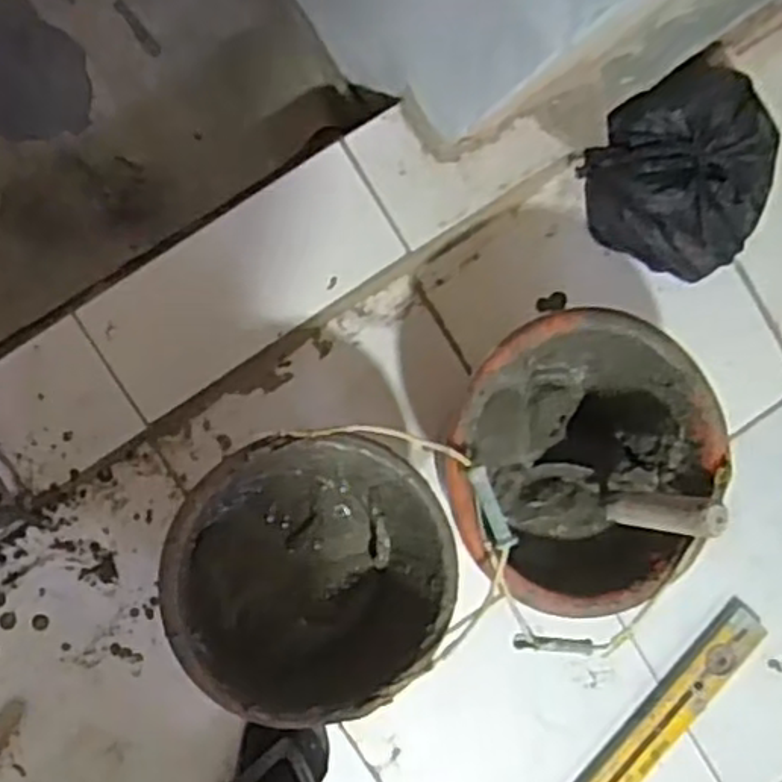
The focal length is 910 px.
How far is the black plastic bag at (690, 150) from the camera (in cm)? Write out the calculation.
Edge pixels: (592, 238), (774, 119)
Real size ≈ 24.5 cm
Size in pixels = sqrt((774 - 592)^2 + (238 - 119)^2) = 217 px
Distance from the camera = focal length * real size / size in pixels = 910 * 24.5 / 217 = 102.7 cm
